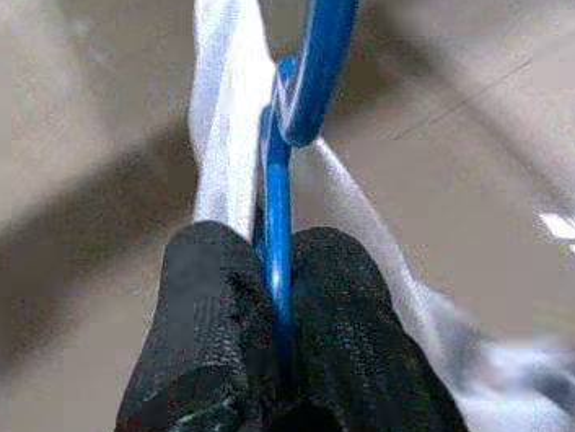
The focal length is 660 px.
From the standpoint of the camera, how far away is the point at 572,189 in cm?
91.8

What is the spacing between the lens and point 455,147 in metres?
1.00

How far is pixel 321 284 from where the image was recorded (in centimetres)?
7.7

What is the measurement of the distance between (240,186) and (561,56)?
103.3cm

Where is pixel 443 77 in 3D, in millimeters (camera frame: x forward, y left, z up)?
(1076, -248, 224)

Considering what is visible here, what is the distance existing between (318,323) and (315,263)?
13mm

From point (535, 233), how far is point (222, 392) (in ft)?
2.97

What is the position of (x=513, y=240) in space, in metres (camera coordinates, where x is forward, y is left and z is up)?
(0.906, -0.300, -0.032)

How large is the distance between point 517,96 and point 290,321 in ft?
3.33

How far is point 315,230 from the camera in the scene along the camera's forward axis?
91 millimetres

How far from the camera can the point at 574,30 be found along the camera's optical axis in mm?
1039

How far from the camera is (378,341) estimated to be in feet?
0.22

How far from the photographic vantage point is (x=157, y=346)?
68 mm

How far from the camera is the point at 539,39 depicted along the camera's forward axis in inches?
41.40

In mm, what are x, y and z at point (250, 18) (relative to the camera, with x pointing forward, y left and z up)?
(147, 9, 45)

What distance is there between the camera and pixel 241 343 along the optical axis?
6.5 centimetres
